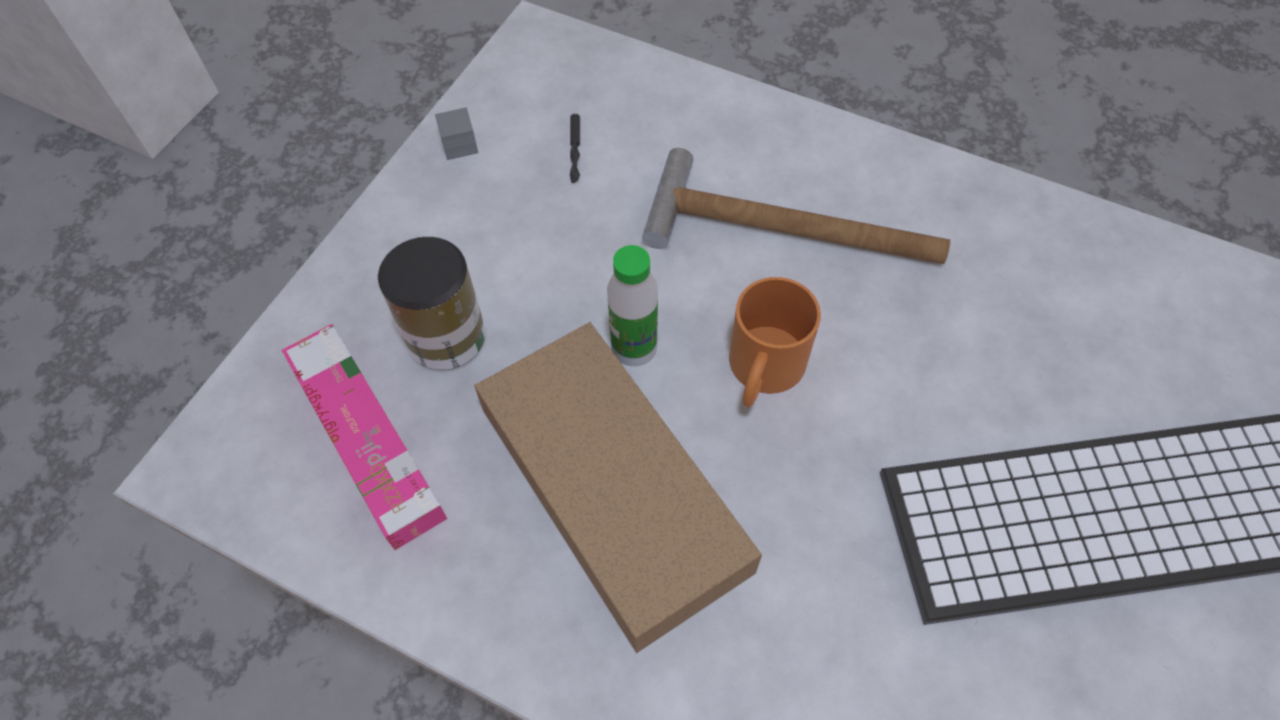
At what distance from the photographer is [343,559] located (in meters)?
0.76

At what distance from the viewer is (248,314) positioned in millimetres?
1674

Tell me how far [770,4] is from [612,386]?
1.56m

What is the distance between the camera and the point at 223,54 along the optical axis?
2007mm

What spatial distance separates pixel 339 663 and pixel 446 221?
77.4cm

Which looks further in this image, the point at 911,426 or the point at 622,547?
the point at 911,426

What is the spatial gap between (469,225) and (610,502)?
0.35 metres

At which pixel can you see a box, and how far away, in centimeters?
(364, 437), 77.6 centimeters

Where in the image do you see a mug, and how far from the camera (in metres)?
(775, 324), 0.855 metres

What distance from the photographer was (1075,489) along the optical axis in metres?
0.76

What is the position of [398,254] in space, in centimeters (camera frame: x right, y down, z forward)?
(-20.2, -8.8, 77.5)

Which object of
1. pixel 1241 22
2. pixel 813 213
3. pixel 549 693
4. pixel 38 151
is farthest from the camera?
pixel 1241 22

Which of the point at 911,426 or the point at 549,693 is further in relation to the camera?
the point at 911,426

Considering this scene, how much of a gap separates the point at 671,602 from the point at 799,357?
0.23 metres

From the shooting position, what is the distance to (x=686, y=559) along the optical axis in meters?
0.70

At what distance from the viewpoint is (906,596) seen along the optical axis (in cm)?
73.9

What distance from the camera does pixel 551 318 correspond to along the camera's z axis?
2.862 ft

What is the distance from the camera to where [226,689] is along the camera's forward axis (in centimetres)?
135.2

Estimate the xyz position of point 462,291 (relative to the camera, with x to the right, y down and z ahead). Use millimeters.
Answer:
(-148, -57, 769)
